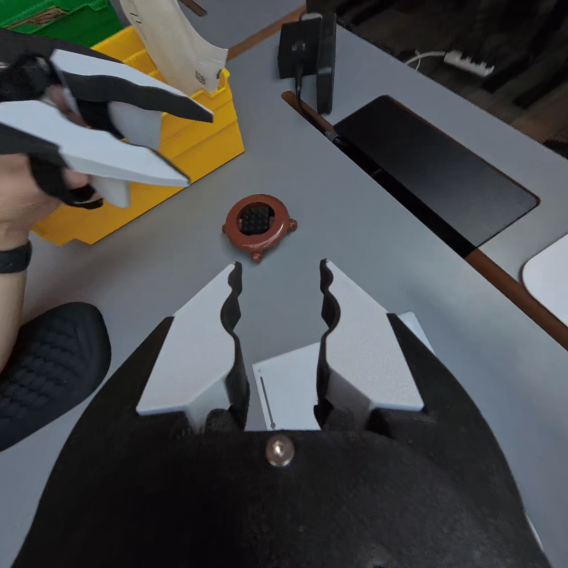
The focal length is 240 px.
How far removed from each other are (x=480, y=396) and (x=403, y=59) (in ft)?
6.344

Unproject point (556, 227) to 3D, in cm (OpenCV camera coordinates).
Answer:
(28.9, -5.9, 25.2)

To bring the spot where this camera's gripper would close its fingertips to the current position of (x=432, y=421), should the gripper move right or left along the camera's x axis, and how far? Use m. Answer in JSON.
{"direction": "right", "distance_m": 0.038}

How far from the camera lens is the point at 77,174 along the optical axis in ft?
0.529

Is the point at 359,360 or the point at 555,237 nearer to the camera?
the point at 359,360

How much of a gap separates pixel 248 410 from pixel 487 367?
0.751ft

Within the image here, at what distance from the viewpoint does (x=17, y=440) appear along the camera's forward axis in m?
0.257

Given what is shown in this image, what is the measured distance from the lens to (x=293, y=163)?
33.8cm

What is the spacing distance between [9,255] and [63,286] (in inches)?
4.97

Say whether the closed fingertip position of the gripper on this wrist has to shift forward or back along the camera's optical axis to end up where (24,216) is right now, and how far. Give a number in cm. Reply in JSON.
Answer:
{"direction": "forward", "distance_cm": 4.9}

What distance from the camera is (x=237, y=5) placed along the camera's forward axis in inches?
19.79

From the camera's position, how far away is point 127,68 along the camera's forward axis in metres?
0.170

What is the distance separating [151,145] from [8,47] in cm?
8.5

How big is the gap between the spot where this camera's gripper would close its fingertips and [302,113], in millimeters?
342

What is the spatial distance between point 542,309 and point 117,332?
46.0cm

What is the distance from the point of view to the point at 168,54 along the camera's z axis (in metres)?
0.266

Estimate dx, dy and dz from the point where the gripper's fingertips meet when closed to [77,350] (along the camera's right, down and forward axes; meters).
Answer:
(-0.232, 0.088, 0.117)

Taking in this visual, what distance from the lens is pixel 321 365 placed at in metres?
0.075

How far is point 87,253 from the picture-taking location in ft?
1.118

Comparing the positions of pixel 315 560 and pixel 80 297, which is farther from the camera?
pixel 80 297

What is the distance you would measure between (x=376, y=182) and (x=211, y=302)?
30.9 cm

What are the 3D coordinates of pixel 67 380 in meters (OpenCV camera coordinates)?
(-0.233, 0.104, 0.257)

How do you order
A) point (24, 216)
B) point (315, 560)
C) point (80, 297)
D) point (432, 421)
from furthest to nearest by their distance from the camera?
1. point (80, 297)
2. point (24, 216)
3. point (432, 421)
4. point (315, 560)

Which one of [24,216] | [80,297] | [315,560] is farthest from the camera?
[80,297]

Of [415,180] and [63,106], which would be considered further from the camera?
[415,180]

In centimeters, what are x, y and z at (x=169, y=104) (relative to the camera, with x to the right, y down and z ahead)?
(-8.6, -13.4, 17.8)

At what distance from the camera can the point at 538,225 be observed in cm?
25.6
